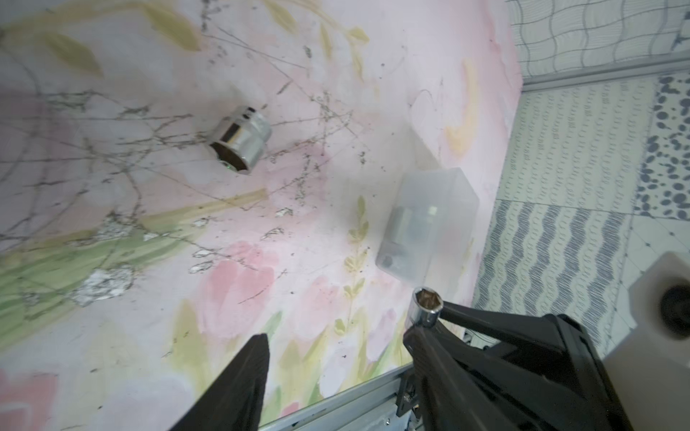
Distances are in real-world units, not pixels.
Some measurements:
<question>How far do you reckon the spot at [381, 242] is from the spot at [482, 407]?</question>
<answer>Estimated: 264 millimetres.</answer>
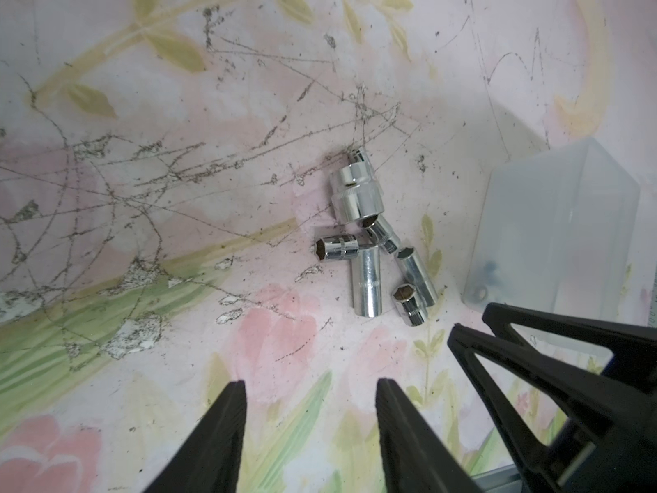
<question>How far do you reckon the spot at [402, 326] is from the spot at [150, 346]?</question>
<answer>Estimated: 182 millimetres.</answer>
